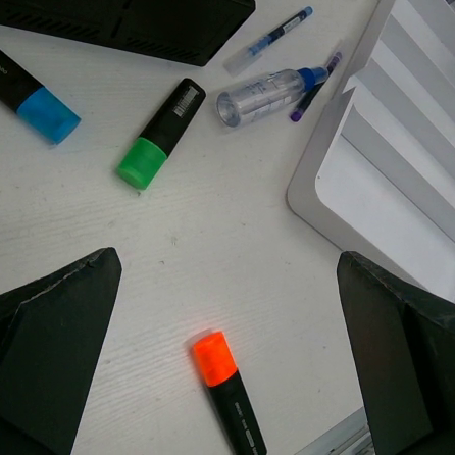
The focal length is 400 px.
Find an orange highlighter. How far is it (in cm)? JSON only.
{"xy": [226, 386], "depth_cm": 30.2}
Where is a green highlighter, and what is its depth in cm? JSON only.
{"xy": [160, 134], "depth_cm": 30.9}
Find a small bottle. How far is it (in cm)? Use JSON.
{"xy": [264, 93], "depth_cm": 35.5}
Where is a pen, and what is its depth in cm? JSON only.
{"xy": [269, 39], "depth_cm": 39.4}
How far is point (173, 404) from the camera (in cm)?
29.5
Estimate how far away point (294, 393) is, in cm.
34.9
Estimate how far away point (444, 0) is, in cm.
51.9
